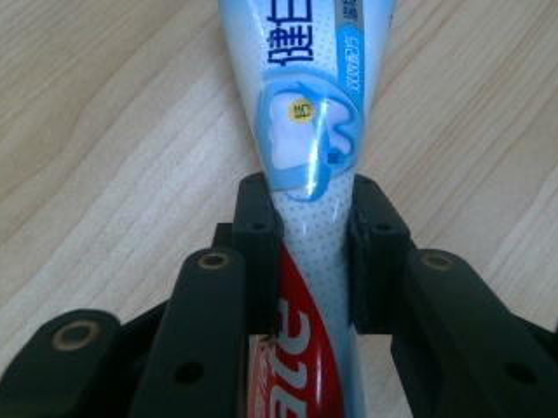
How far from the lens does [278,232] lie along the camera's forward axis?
0.085m

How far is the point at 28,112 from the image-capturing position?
12.6 cm

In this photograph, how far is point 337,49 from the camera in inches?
3.46

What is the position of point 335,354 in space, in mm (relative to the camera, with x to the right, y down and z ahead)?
(13, 33, 85)

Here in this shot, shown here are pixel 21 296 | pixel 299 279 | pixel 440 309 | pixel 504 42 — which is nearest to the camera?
pixel 440 309

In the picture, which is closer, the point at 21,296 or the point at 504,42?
the point at 21,296

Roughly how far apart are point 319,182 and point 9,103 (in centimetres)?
11.1

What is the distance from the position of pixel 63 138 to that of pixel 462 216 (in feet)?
0.463

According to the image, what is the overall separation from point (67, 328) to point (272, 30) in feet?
0.243

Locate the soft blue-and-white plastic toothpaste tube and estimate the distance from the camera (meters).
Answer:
(307, 112), 0.087 meters

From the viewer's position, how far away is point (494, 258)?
5.30 inches

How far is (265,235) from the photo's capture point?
7.9 centimetres

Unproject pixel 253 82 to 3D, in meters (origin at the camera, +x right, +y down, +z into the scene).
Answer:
(-0.006, -0.030, 0.089)

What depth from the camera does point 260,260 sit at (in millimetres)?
80

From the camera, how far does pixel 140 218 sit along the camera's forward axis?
0.126 metres

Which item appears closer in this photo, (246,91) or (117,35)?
(246,91)

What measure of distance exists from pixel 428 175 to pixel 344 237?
0.063 m

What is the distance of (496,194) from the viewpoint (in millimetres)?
137
